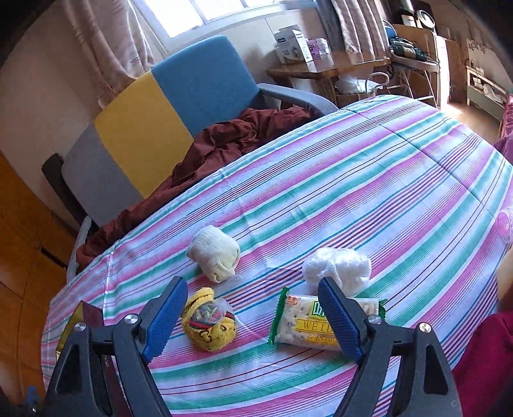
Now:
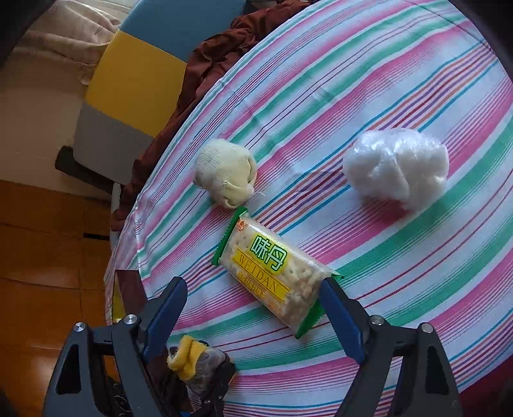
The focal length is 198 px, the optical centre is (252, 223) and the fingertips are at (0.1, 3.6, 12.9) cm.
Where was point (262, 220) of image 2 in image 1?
[238, 295]
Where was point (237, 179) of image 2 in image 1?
[227, 263]
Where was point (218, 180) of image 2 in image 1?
[213, 260]
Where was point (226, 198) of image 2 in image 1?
[216, 274]
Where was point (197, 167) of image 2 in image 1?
[195, 244]
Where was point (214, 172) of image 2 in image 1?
[212, 253]
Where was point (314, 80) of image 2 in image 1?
[296, 198]
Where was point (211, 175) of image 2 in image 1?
[207, 254]
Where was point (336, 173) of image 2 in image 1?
[296, 271]
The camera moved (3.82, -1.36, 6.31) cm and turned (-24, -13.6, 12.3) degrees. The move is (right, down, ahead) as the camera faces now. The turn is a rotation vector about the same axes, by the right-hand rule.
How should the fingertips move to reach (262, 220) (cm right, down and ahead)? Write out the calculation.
Match in image 1: (238, 295)
Lens distortion: small
Corrected for the turn = (238, 295) rotated by (24, 13.6, -12.3) degrees = (291, 206)
Disparity in x = 291 - 262 = 29 px
Pixels from centre = 291 - 252 = 39 px
Depth = (focal length * move right - pixels from centre * move ahead) / disparity = (198 * 3.82 - 39 * 6.31) / 29 = (756.36 - 246.09) / 29 = 510.27 / 29 = 17.6 cm
Right of the camera = (x - centre x) * depth / focal length = (262 - 252) * 17.6 / 198 = 0.9 cm
Down from the camera = (y - centre y) * depth / focal length = (220 - 223) * 17.6 / 198 = -0.3 cm
From the fingertips = (right, down, depth) - fingertips = (0.9, -0.3, 17.6) - (0.1, 3.6, 12.9) = (0.8, -3.9, 4.7) cm
Is that point where the fingertips would close? no
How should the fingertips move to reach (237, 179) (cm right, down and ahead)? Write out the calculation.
Match in image 1: (227, 263)
Lens distortion: small
Corrected for the turn = (227, 263) rotated by (24, 13.6, -12.3) degrees = (275, 178)
Disparity in x = 275 - 237 = 38 px
Pixels from centre = 275 - 252 = 23 px
Depth = (focal length * move right - pixels from centre * move ahead) / disparity = (198 * 3.82 - 23 * 6.31) / 38 = (756.36 - 145.13) / 38 = 611.23 / 38 = 16.1 cm
Right of the camera = (x - centre x) * depth / focal length = (237 - 252) * 16.1 / 198 = -1.2 cm
Down from the camera = (y - centre y) * depth / focal length = (179 - 223) * 16.1 / 198 = -3.6 cm
From the fingertips = (right, down, depth) - fingertips = (-1.2, -3.6, 16.1) - (0.1, 3.6, 12.9) = (-1.3, -7.2, 3.2) cm
Is that point where the fingertips would close? no
